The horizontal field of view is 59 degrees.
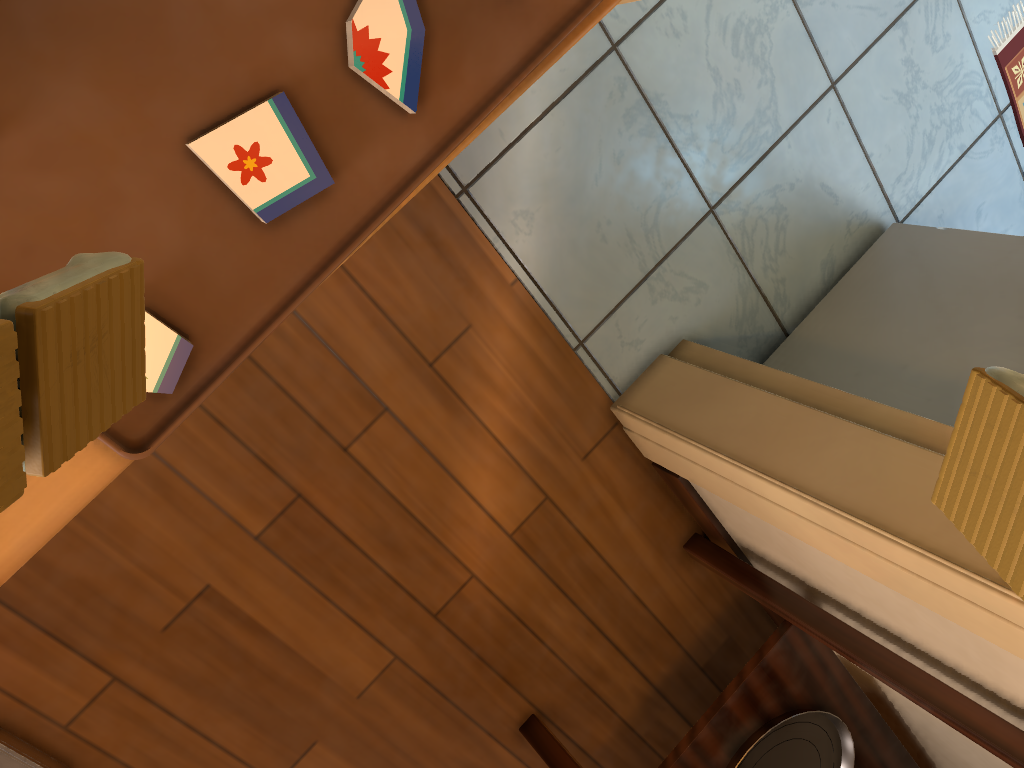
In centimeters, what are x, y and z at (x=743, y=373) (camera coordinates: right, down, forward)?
(36.6, -1.7, 144.5)

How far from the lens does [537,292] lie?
145.0cm

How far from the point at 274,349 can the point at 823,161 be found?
1036 mm

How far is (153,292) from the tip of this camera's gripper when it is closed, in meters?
0.35

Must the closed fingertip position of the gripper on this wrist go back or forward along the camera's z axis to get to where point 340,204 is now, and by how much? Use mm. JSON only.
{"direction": "forward", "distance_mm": 319}

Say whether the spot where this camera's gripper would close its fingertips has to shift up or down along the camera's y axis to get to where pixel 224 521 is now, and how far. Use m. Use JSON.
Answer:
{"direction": "down", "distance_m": 0.197}

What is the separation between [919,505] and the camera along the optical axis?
1.07 metres

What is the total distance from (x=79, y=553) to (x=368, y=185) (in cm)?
92.5

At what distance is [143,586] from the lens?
4.185ft

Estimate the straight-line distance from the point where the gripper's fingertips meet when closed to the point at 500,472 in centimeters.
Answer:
130.9

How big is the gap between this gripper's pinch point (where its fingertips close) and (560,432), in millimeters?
1341

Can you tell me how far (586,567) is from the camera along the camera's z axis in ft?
5.36

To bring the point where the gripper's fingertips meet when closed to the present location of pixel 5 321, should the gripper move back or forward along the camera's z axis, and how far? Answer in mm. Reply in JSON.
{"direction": "back", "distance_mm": 53}

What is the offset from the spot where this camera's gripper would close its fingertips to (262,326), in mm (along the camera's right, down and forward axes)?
(-148, -32, 313)

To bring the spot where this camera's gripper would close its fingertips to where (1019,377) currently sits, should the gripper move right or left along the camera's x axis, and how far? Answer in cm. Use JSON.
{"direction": "right", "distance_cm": 9.5}

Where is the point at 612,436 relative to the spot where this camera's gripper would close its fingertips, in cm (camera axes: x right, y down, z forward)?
(16.7, 9.2, 138.9)

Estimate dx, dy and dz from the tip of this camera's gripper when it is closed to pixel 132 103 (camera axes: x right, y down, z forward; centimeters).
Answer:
(-19.9, -14.0, 25.9)

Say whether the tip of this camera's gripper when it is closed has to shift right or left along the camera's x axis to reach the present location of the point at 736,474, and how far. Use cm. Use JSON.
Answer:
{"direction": "right", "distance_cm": 31.2}

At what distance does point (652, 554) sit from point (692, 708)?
0.39m

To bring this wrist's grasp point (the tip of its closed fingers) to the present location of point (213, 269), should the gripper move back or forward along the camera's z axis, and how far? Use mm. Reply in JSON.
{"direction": "forward", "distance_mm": 296}
